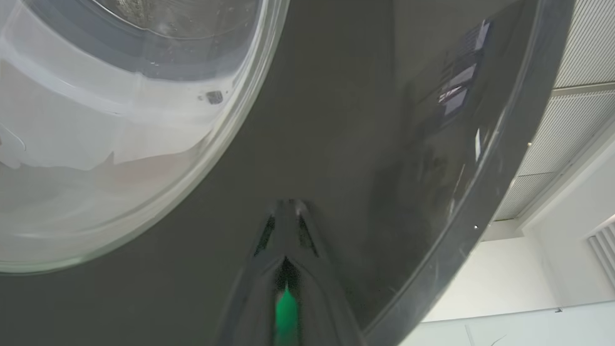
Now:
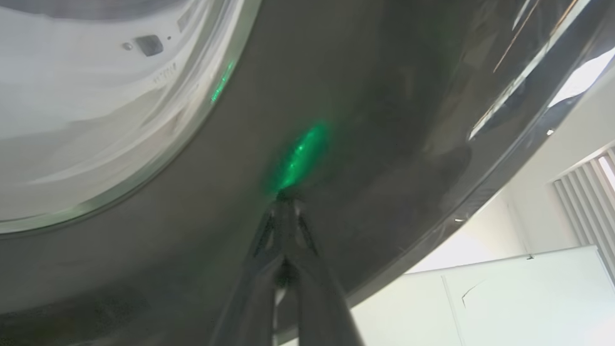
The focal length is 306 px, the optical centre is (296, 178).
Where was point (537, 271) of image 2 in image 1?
[566, 324]
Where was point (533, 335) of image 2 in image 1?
out of view
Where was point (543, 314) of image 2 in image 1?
out of view
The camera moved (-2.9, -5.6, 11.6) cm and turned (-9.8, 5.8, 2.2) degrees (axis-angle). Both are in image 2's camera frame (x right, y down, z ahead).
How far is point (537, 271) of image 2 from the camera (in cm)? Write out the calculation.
In image 1: (566, 324)
Lens distortion: too large to triangulate
Depth by eye ≈ 126.0 cm
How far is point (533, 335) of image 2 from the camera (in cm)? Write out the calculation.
In image 1: out of view, so can't triangulate
Depth by eye ≈ 116.8 cm
